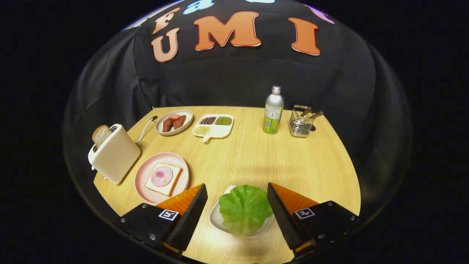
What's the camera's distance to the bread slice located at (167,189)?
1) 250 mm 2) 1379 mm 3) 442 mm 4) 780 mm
1
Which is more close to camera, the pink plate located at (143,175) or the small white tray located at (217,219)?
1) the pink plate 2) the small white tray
2
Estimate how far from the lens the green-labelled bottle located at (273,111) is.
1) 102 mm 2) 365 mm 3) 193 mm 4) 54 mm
2
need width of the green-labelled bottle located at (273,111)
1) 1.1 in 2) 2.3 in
2
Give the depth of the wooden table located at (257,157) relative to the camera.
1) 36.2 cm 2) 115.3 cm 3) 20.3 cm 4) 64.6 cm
1
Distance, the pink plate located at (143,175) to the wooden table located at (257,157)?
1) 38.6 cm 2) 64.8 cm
1
